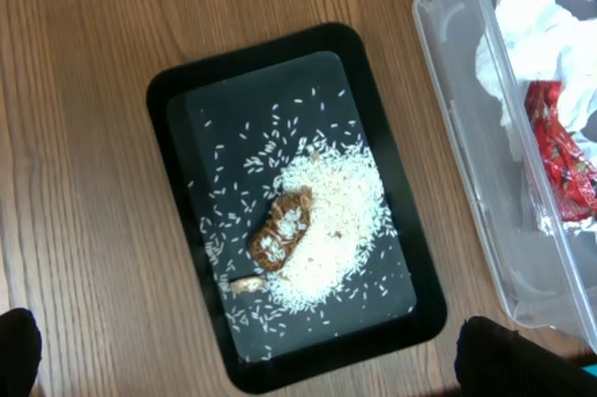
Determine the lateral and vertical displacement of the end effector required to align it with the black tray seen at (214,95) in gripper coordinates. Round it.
Go 0.03 metres left and 0.03 metres down.
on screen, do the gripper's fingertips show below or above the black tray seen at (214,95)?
The gripper's fingertips appear below the black tray seen at (214,95) in the photo.
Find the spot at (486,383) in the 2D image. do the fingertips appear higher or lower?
The fingertips are higher in the 2D image.
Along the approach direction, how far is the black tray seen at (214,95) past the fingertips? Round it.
About 0.32 metres along the axis.
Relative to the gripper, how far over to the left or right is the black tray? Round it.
Roughly 0.03 metres left for the black tray.
